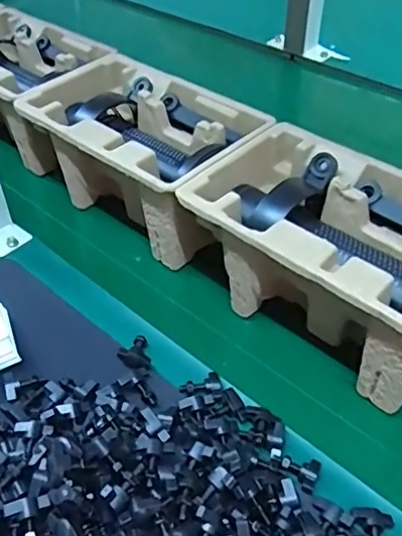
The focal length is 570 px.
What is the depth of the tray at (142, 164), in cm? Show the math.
Endpoints: (15, 102), (275, 121)
Real size ≈ 26.7 cm
Size in pixels = √((275 - 15)² + (121 - 102)²) = 261 px
Depth = focal length · real size / size in pixels = 570 · 26.7 / 261 = 58.3 cm
